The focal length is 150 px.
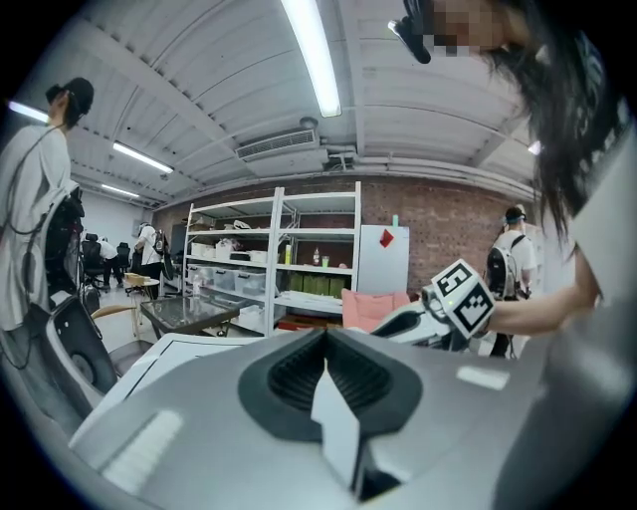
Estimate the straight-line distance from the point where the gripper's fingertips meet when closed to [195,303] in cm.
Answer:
149.8

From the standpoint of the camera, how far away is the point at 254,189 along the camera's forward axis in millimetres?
2760

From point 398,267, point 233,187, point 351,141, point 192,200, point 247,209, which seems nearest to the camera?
point 398,267

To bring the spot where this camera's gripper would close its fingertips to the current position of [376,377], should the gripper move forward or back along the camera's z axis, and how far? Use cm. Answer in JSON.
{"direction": "back", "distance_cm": 5.2}

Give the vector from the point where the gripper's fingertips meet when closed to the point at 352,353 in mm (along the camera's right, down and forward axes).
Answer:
(9, 0, -38)

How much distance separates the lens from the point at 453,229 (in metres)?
1.894

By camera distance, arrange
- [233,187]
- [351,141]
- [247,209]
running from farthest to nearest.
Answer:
[233,187]
[247,209]
[351,141]

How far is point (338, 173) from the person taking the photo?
2.263 metres

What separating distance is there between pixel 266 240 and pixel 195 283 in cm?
144.0

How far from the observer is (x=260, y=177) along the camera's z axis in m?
2.598

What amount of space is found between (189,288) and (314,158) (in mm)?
3132

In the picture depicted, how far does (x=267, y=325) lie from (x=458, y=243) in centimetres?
300.5

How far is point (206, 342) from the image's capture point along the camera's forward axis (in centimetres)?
40.2

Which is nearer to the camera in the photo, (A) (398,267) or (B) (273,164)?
(A) (398,267)

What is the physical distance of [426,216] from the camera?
200.5cm

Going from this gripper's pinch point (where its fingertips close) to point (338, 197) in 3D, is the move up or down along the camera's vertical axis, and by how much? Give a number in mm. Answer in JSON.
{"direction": "up", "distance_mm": 717}

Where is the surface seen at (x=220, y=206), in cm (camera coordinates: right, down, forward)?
(-164.5, -77.2, 213.0)

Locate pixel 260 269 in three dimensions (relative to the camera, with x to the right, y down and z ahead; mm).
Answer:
(-840, 216, 1982)

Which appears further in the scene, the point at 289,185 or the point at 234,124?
the point at 289,185

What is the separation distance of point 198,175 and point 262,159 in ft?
7.331

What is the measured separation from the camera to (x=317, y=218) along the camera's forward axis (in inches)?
93.23

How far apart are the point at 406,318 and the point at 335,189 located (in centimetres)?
242.3

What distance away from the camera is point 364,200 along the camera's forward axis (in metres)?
2.236

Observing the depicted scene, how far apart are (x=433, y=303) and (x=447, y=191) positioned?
2.812 meters

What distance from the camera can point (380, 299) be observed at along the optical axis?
4.312 feet

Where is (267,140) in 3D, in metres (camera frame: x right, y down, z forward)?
(-0.757, -1.588, 1.752)

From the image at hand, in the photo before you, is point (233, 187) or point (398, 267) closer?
point (398, 267)
